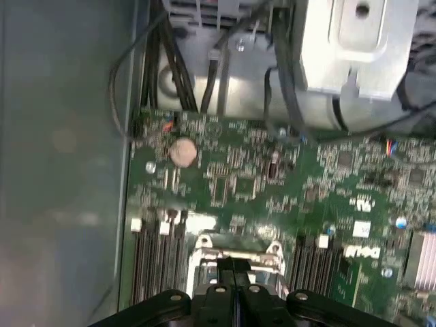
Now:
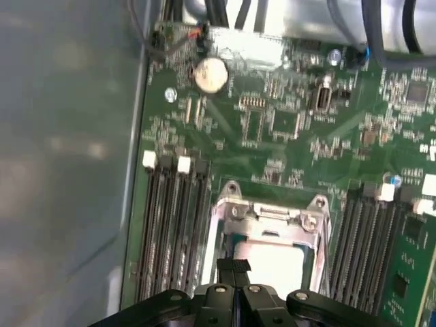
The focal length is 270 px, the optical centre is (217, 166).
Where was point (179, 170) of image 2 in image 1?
[161, 229]
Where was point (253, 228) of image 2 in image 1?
hidden
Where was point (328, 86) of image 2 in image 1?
[276, 161]
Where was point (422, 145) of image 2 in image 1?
[351, 199]
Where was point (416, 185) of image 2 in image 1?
[348, 230]
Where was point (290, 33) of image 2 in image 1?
[246, 114]
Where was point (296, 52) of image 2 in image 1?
[251, 130]
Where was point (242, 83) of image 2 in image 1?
[208, 156]
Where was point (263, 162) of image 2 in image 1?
[229, 218]
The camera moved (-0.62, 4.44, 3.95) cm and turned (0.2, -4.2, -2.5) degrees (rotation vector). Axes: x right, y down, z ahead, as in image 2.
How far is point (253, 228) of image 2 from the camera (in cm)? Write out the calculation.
Match in image 1: hidden, so can't triangulate
Depth ~ 16.8 cm
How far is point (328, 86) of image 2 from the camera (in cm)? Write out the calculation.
Match in image 1: (276, 161)
Lens distortion: small
With the camera's turn undone = (276, 161) rotated by (-0.2, 4.2, 2.5) degrees = (297, 165)
Disparity in y = 165 - 86 = 79 px
Pixels from centre = 165 - 166 = -1 px
Depth = (focal length * move down - pixels from centre * move ahead) / disparity = (270 * 4.44 - (-1) * 3.95) / 79 = (1198.8 - (-3.95)) / 79 = 1202.75 / 79 = 15.2 cm
